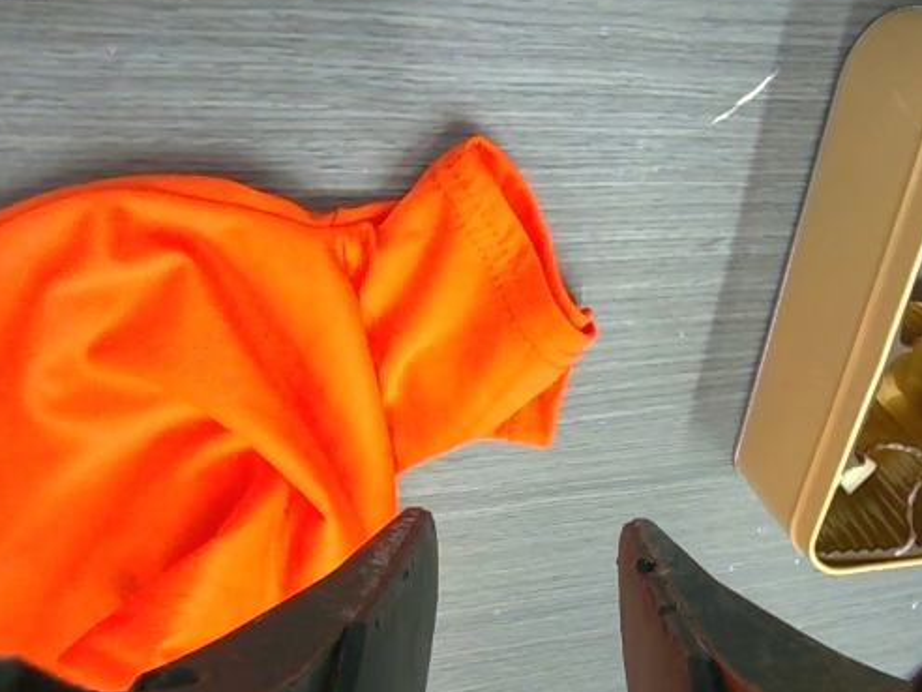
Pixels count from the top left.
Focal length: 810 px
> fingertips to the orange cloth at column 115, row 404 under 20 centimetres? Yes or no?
Yes
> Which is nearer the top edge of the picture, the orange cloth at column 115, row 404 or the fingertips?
The orange cloth at column 115, row 404
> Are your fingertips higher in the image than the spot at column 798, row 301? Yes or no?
No
